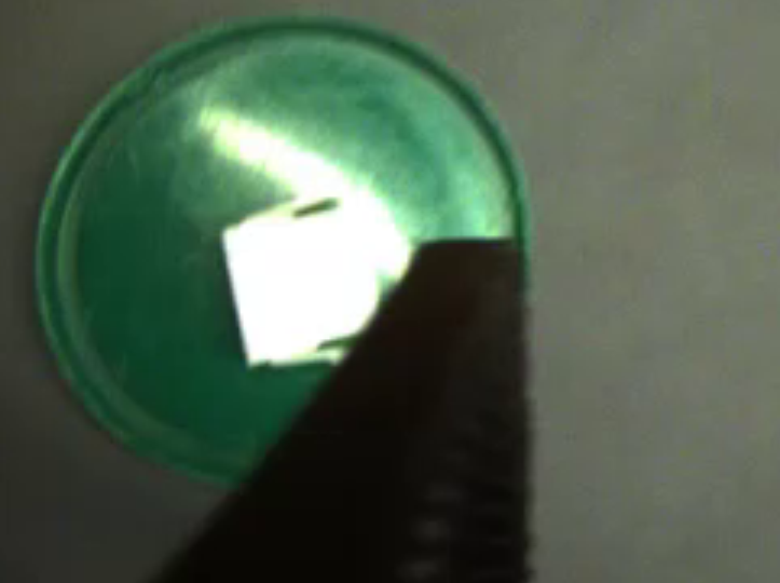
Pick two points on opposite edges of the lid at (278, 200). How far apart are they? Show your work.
Physical size ≈ 6.7 cm
Edge pixels: (63, 374), (441, 69)
Size in pixels = √((441 - 63)² + (374 - 69)²) = 486 px
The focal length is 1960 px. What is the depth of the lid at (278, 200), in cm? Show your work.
Distance from the camera = focal length · physical size / size in pixels = 1960 · 6.7 / 486 = 27.0 cm
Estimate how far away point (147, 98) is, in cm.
27.6
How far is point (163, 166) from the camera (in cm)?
27.6
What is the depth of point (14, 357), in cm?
27.3
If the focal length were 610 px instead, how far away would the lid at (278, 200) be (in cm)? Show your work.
Distance from the camera = focal length · physical size / size in pixels = 610 · 6.7 / 486 = 8.4 cm
